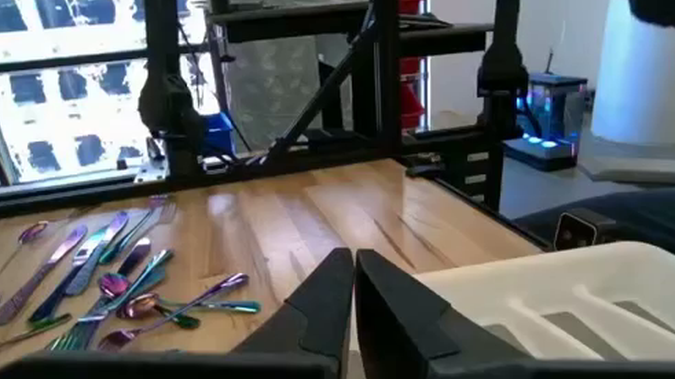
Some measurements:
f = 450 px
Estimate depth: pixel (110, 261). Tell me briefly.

1.7 ft, roughly.

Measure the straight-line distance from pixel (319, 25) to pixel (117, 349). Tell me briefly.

Somewhere around 4.1 ft.

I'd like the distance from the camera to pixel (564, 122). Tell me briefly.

Pixel (564, 122) sits about 10.8 ft away.

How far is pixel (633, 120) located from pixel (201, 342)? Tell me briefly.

11.1 ft

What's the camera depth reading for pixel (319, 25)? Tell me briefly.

The camera is 4.6 ft from pixel (319, 25).

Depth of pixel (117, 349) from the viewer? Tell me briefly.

The depth is 1.2 ft.

